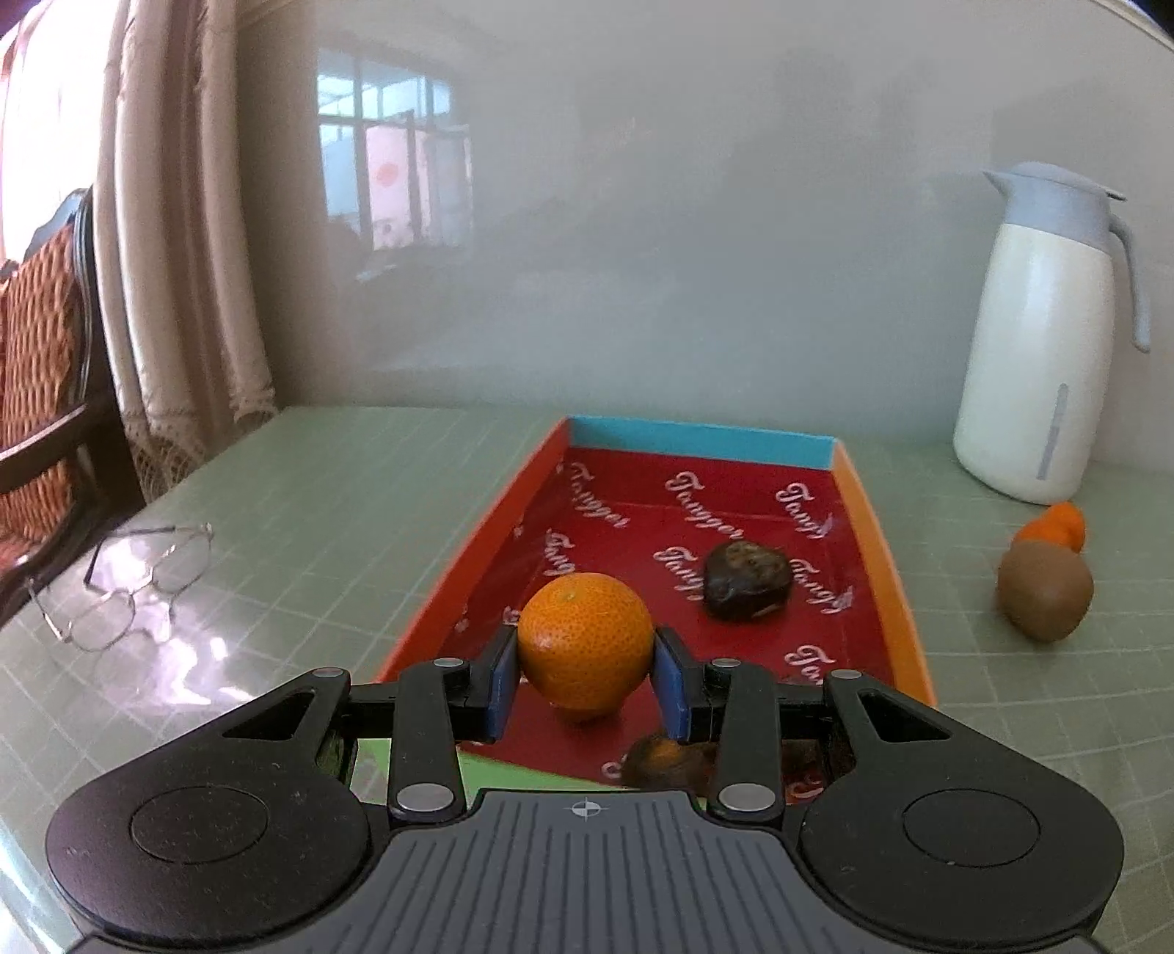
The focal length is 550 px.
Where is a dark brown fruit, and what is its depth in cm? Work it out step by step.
Position in the image: (747, 582)
Opposite edges: (748, 541), (748, 621)
Size in the image = 621 - 541 = 80 px
True size: about 3.9 cm
Distance = focal length * true size / size in the image = 550 * 3.9 / 80 = 26.8 cm
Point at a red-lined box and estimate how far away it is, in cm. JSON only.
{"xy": [892, 588], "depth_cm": 18.8}
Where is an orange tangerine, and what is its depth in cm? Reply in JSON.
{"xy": [585, 641], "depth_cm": 12.4}
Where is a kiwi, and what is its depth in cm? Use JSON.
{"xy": [1044, 591], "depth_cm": 20.6}
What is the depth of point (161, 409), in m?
0.485
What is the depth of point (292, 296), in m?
0.559
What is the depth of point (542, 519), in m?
0.305
